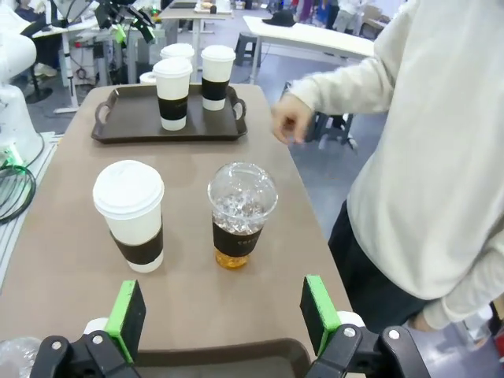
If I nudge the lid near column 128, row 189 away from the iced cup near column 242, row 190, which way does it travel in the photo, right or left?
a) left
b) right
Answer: a)
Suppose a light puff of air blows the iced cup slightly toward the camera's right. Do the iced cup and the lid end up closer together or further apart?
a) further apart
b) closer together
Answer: a)
